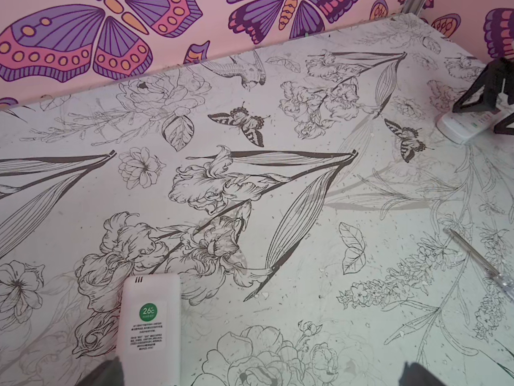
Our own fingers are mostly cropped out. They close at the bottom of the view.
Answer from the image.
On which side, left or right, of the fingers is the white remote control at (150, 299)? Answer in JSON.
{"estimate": "left"}
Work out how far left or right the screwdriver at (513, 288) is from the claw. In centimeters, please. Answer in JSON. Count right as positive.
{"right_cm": 30.2}
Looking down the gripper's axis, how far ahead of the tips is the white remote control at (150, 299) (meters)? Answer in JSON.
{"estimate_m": 0.147}
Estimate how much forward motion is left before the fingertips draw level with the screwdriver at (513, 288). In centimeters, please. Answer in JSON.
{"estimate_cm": 19.8}
